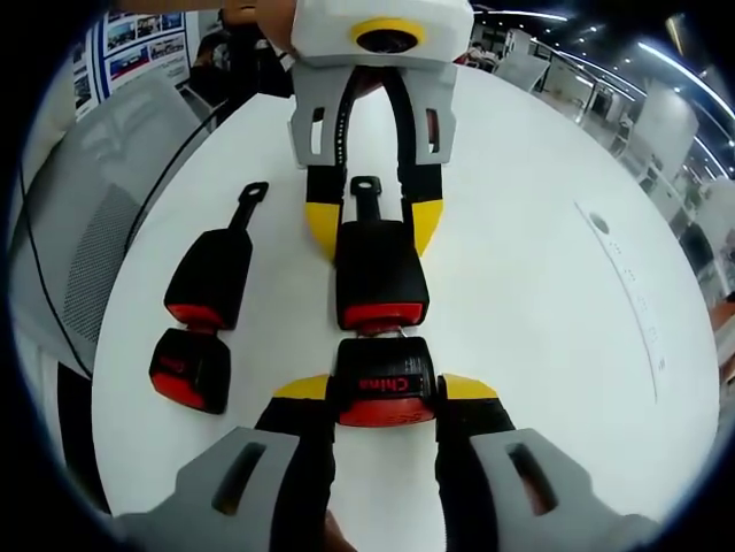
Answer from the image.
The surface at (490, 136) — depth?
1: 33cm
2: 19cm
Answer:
1
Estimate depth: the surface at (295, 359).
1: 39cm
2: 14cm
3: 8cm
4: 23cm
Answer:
2
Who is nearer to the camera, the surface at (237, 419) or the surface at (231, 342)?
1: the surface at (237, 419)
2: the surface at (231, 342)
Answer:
1
